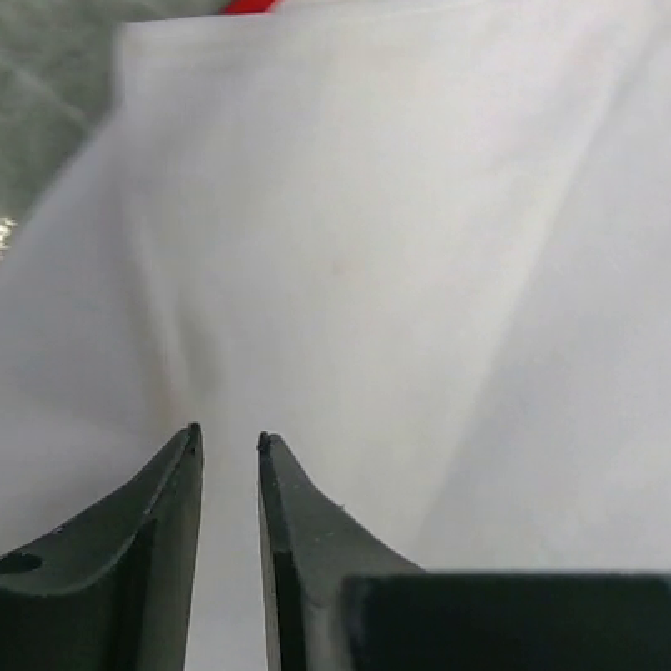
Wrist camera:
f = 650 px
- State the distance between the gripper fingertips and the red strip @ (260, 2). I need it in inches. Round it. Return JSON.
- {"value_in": 4}
